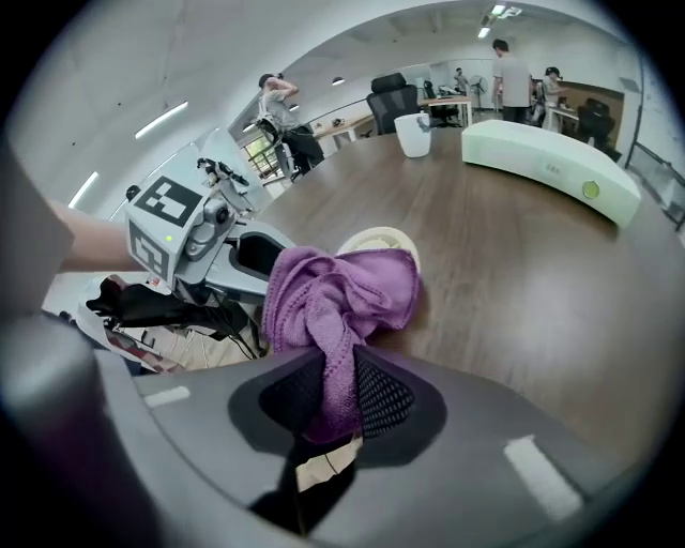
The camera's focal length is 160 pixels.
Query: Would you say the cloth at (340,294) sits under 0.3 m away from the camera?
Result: yep
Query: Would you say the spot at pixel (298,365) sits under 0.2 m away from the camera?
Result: yep
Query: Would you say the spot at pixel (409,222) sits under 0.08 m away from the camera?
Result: nope
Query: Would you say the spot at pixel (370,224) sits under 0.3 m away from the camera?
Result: yep
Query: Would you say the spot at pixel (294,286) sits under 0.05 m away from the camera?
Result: nope
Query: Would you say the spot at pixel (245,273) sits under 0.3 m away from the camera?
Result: yep
